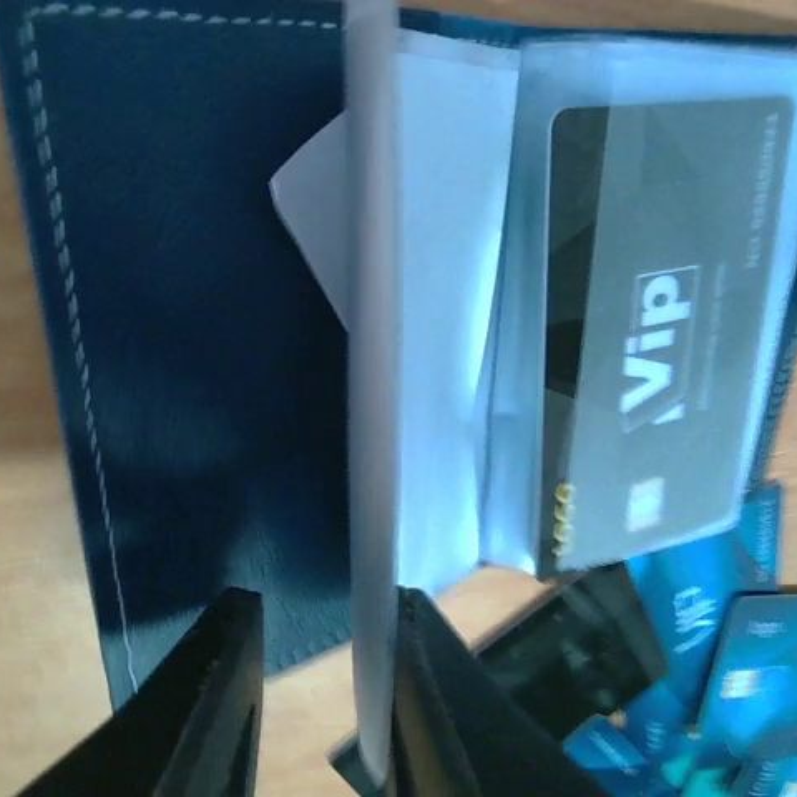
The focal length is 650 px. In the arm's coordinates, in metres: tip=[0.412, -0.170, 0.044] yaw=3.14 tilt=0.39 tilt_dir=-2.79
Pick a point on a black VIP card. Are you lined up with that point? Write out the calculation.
Black VIP card: pixel (664, 191)
Spot straight below the gripper: (280, 549)
Offset right in the image ≈ 0.066 m
Offset up in the image ≈ 0.060 m
Image right, in the arm's axes = (cos(yaw), sin(yaw)) = (cos(3.14), sin(3.14)) = (-1.000, 0.002)
Image up, in the arm's axes = (-sin(yaw), cos(yaw)) = (-0.002, -1.000)
Move = offset right × image right + offset up × image up = 0.066 × (-1.000, 0.002) + 0.060 × (-0.002, -1.000) = (-0.066, -0.060) m
New position = tip + move = (0.412, -0.170) + (-0.066, -0.060) = (0.346, -0.230) m
Length of the move = √((-0.066)² + (-0.060)²) = 0.089 m
Lined up (within 0.02 m)? 0.089 ≥ 0.02, so no
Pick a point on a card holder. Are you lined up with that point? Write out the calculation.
Card holder: pixel (155, 115)
Spot straight below the gripper: (280, 549)
Offset right in the image ≈ -0.016 m
Offset up in the image ≈ 0.070 m
Image right, in the arm's axes = (cos(yaw), sin(yaw)) = (cos(3.14), sin(3.14)) = (-1.000, 0.002)
Image up, in the arm's axes = (-sin(yaw), cos(yaw)) = (-0.002, -1.000)
Move = offset right × image right + offset up × image up = -0.016 × (-1.000, 0.002) + 0.070 × (-0.002, -1.000) = (0.016, -0.070) m
New position = tip + move = (0.412, -0.170) + (0.016, -0.070) = (0.428, -0.240) m
Length of the move = √(0.016² + (-0.070)²) = 0.072 m
Lined up (within 0.02 m)? 0.072 ≥ 0.02, so no
